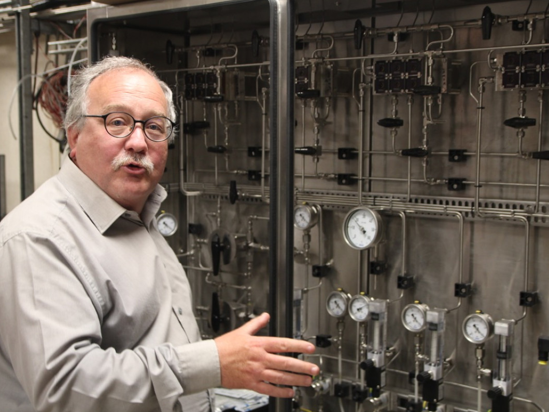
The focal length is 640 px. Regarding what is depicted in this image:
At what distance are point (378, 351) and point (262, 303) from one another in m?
0.66

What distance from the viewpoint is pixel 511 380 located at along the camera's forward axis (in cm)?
220

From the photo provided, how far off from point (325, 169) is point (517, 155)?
0.77 m

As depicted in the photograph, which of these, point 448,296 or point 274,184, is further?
point 448,296

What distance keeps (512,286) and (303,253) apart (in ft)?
2.75

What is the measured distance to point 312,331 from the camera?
2791mm

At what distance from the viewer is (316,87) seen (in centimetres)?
257

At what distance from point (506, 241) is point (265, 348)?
130 cm

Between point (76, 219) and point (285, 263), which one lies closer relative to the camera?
point (76, 219)

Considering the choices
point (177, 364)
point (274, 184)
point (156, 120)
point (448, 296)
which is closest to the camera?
point (177, 364)

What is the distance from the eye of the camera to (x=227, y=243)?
2.89 metres

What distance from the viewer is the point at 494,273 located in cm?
232

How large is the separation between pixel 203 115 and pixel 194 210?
1.50 feet

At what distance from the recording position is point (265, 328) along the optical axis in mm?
2495

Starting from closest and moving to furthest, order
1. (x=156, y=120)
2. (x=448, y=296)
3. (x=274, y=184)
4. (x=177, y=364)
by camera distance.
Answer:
(x=177, y=364) → (x=156, y=120) → (x=274, y=184) → (x=448, y=296)

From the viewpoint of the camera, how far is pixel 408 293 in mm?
2535

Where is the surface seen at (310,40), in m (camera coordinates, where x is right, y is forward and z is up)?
(0.14, 2.61, 0.67)

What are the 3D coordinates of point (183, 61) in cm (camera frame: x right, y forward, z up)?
(-42, 296, 67)

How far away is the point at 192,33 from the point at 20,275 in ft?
6.18

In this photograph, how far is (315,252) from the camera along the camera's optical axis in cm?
275

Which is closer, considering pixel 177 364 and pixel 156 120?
pixel 177 364

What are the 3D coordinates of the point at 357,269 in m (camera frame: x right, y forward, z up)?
(0.34, 2.62, -0.26)

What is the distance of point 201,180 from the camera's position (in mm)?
3072
